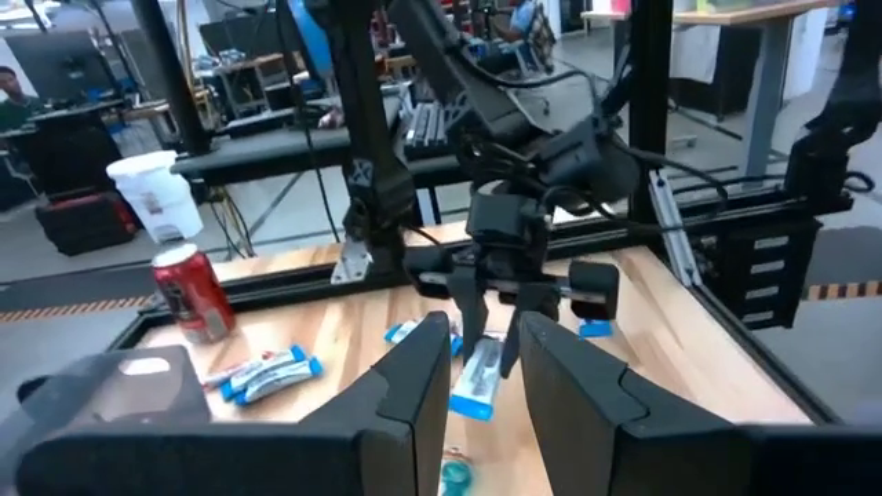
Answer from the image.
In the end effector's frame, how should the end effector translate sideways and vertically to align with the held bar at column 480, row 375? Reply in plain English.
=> The alignment correction needed for the held bar at column 480, row 375 in the end effector's frame is 1.6 centimeters right and 15.1 centimeters down.
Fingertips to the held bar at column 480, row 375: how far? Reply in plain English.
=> The held bar at column 480, row 375 sits 24.6 centimeters from the gripper's fingertips.
